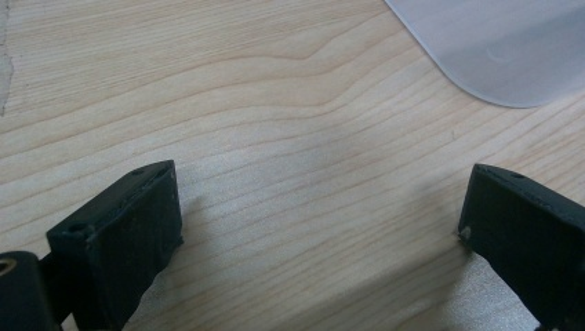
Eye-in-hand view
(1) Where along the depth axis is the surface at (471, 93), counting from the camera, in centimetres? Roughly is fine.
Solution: Roughly 16 centimetres.
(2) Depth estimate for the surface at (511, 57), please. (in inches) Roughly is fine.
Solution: 7 inches from the camera.
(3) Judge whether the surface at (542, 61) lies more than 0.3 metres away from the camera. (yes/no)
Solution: No
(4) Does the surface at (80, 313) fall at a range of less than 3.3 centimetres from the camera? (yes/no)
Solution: No
